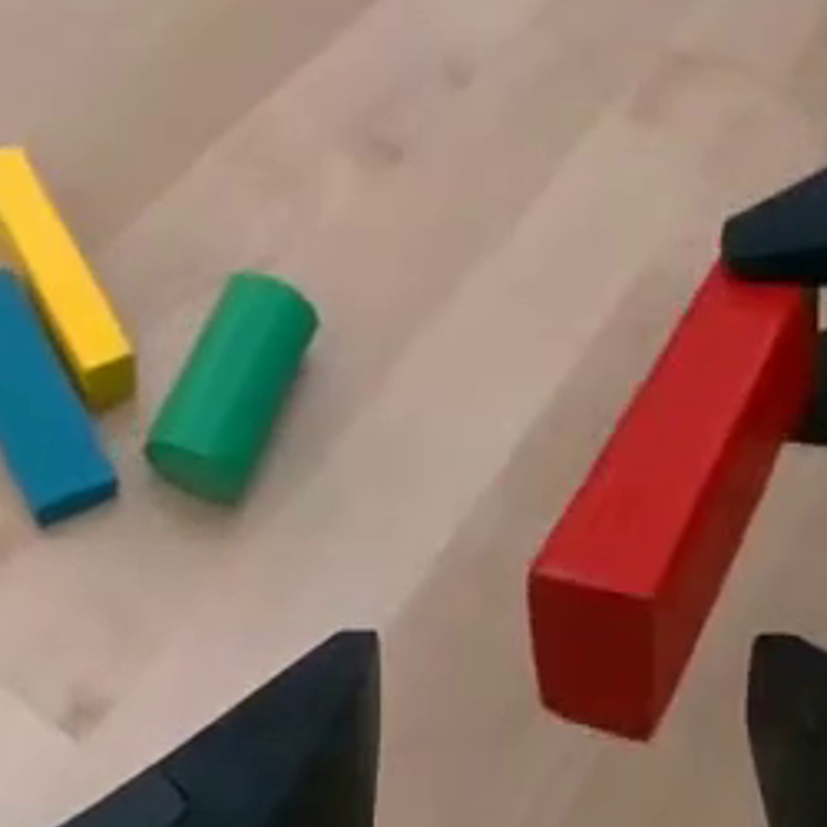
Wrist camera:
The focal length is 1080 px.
### If this photo were flipped upside down, would the blue bar at pixel (21, 395) appear above the yellow bar at pixel (54, 269)?
yes

### After exchanging the two side halves of this picture, would the right half contain the green cylinder at pixel (226, 385)?
yes

### With a horizontal ruler's zero at the left edge of the photo, which has the larger reading, the green cylinder at pixel (226, 385) or the yellow bar at pixel (54, 269)?
the green cylinder

